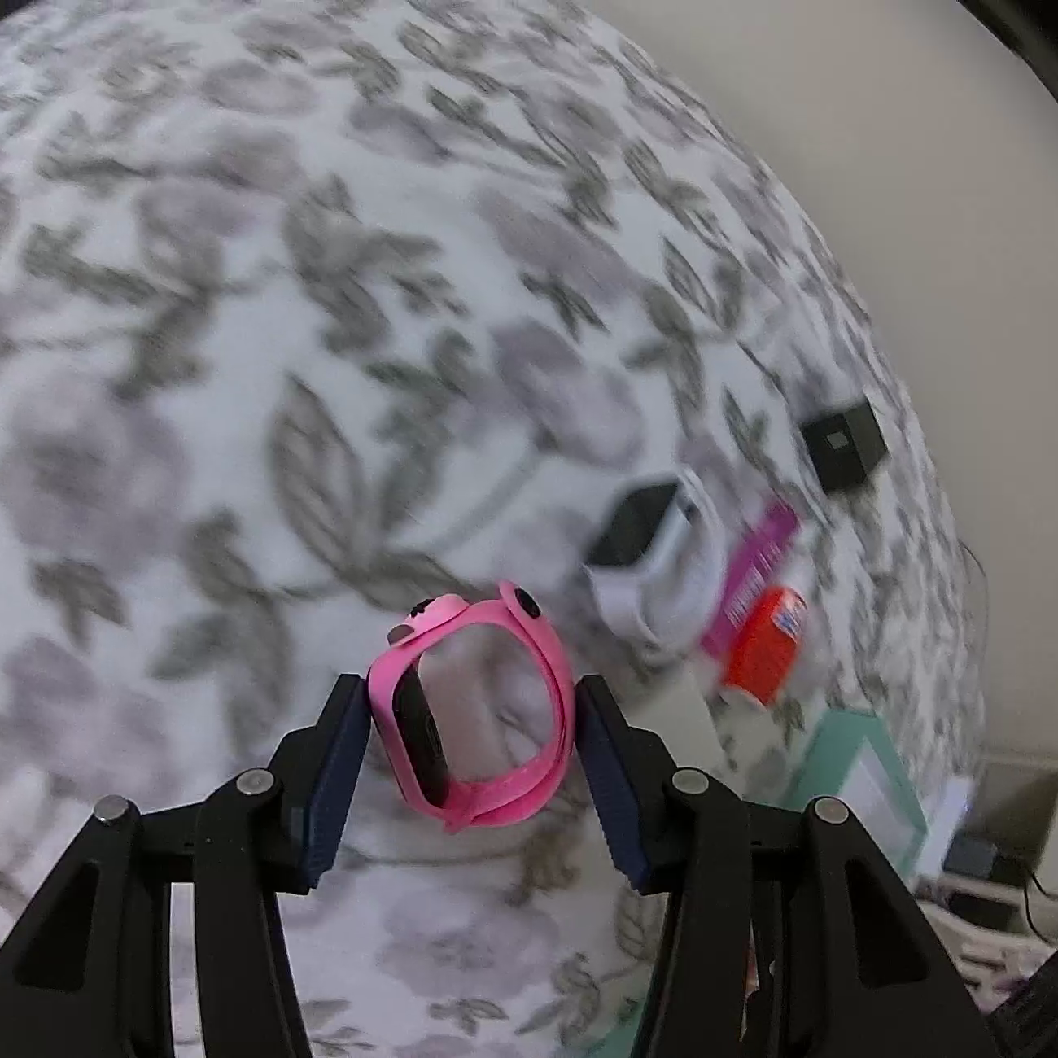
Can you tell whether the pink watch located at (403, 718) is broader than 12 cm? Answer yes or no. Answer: No.
